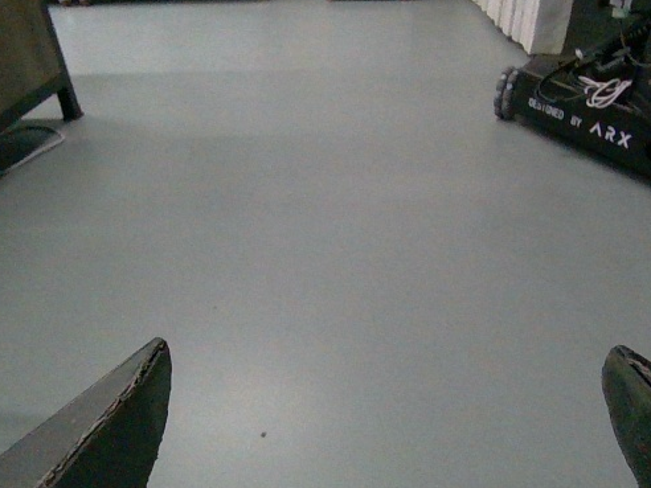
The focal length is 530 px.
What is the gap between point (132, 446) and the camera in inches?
3.35

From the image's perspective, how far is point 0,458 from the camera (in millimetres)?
69

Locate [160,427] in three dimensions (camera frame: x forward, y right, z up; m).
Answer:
(0.097, -0.030, -0.033)

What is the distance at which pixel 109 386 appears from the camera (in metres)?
0.084

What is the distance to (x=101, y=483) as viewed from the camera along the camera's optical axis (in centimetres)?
7.7

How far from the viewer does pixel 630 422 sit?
0.294 feet

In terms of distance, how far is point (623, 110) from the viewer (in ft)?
3.937

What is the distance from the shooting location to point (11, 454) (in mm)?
70

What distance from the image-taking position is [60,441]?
0.073 meters

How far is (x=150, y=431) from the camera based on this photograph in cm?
9.1

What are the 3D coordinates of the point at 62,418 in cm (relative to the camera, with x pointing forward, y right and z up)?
(7.7, -3.8, -2.5)

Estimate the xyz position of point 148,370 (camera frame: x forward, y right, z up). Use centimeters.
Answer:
(9.0, -3.0, -2.1)
